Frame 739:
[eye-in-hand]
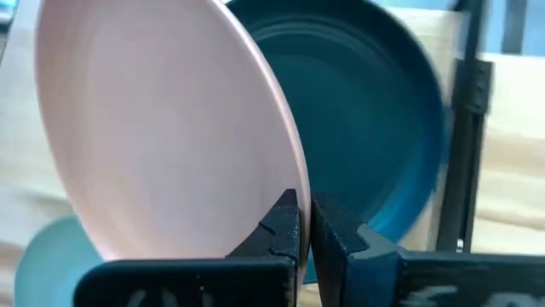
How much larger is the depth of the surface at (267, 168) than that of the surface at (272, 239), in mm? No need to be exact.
51
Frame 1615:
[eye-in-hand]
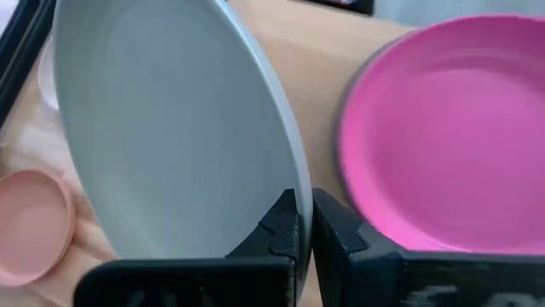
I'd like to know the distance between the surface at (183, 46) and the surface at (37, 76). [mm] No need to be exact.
583
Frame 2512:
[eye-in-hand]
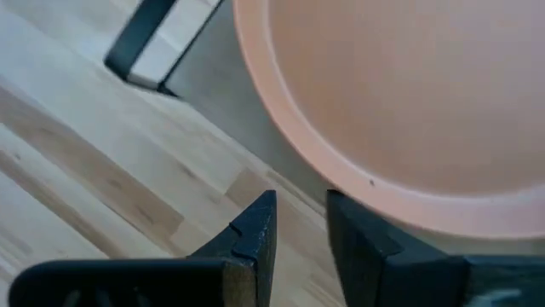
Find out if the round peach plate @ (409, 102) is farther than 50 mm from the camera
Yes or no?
Yes.
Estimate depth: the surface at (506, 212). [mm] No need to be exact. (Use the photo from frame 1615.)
197
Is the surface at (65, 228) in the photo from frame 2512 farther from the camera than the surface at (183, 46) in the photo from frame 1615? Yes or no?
Yes.
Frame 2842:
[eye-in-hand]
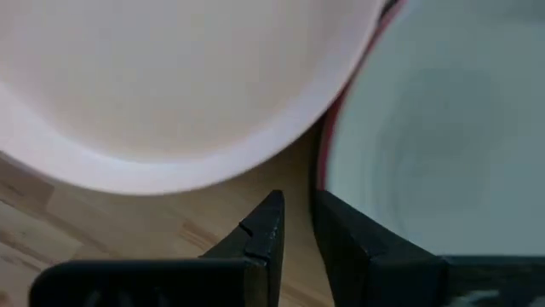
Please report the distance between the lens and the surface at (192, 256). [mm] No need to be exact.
315
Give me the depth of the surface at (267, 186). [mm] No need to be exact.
304
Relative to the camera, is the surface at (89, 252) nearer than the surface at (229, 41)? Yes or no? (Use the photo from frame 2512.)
No.
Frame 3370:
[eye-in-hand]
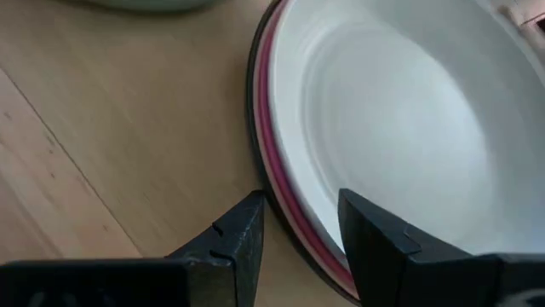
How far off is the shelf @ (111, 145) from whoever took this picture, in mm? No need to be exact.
242
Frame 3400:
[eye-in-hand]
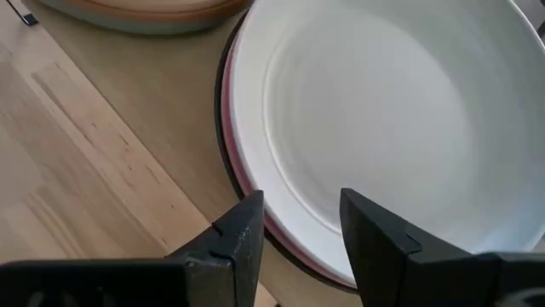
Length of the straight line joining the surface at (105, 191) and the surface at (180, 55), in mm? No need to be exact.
170
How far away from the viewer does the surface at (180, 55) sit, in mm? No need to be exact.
322
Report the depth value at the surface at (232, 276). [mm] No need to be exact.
55
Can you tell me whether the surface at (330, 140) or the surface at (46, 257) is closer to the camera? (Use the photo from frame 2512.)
surface at (330, 140)
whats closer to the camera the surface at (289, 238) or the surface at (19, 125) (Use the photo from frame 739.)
surface at (289, 238)
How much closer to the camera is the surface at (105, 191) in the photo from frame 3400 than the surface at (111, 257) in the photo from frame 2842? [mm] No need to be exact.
45
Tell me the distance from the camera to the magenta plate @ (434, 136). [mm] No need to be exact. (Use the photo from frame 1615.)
220
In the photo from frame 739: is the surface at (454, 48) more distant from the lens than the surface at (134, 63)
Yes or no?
Yes.
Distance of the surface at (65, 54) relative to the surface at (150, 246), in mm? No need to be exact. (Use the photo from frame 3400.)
215
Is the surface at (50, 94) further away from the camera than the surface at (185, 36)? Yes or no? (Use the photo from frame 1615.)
Yes.
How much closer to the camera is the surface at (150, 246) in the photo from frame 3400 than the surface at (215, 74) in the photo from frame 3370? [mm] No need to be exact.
43
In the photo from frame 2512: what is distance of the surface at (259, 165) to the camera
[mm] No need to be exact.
279
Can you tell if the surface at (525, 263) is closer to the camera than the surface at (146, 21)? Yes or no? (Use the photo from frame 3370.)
Yes.
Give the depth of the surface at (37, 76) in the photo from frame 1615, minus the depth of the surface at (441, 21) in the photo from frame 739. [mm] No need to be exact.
183
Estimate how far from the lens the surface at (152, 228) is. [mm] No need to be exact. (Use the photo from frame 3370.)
243
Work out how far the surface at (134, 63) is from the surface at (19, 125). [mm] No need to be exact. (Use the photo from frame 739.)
448
